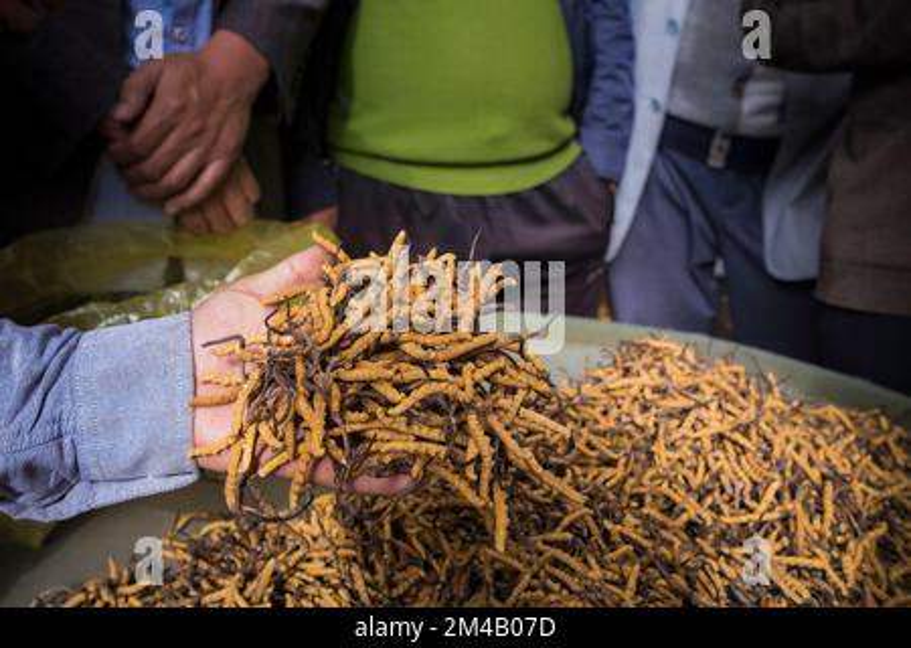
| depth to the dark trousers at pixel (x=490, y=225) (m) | 1.62 |
